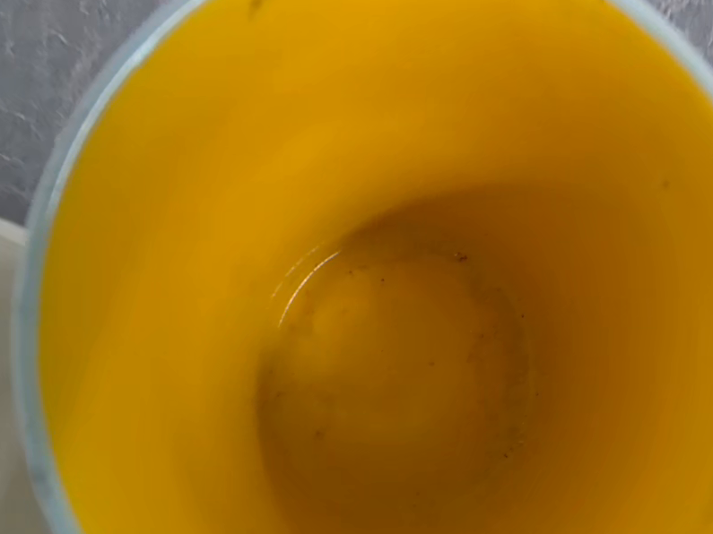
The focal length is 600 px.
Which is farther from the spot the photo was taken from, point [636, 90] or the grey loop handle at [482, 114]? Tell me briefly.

I can't tell, because I don't see any grey loop handle.

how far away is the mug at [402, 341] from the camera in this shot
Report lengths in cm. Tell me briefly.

Along the camera's viewing axis, the mug at [402, 341] is 15.6 cm out.

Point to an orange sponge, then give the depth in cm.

I can't see the orange sponge here.

